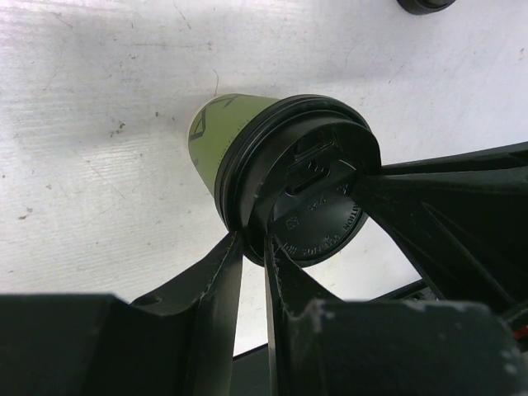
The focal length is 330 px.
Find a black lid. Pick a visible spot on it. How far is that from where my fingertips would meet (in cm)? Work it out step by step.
Where the fingertips would meet: at (251, 239), depth ≈ 14.9 cm
Black lid: at (285, 179), depth ≈ 13.7 cm
Ahead = object depth - fingertip depth = 13.7 - 14.9 = -1.2 cm
Right of the fingertips ≈ 1.5 cm
Down from the fingertips ≈ -2.6 cm
Straight-line distance = √(ahead² + right² + down²) = √((-1.2)² + 1.5² + (-2.6)²) = 3.2 cm
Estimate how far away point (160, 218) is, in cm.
24.9
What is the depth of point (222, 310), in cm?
9.0
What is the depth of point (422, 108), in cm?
32.8
